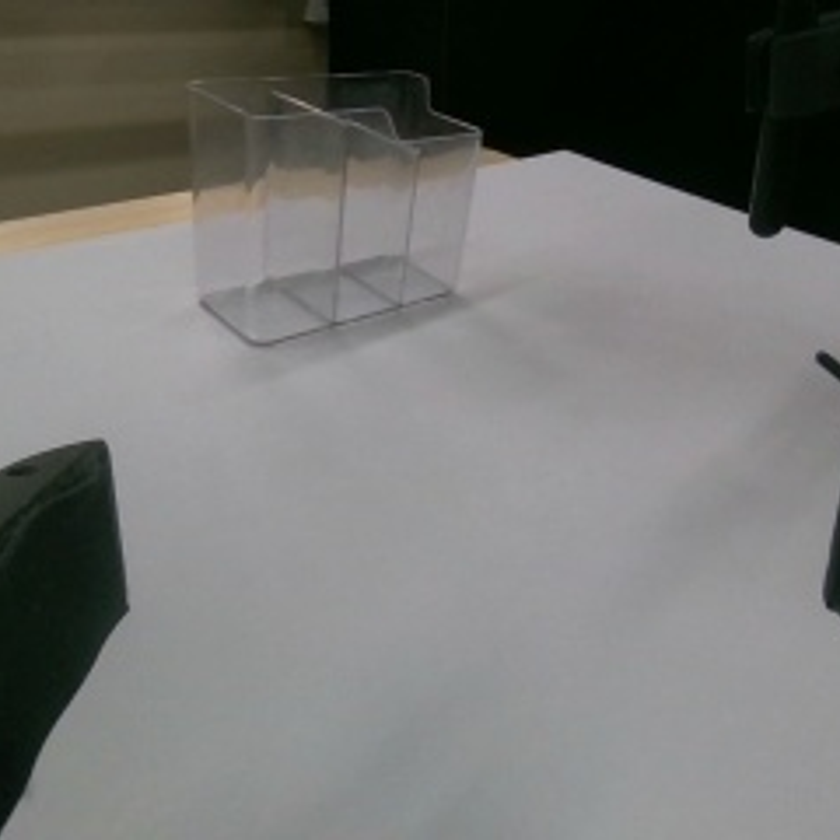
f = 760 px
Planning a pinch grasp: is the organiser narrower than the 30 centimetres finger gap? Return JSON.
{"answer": true}

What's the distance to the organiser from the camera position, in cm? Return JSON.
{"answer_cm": 31.6}

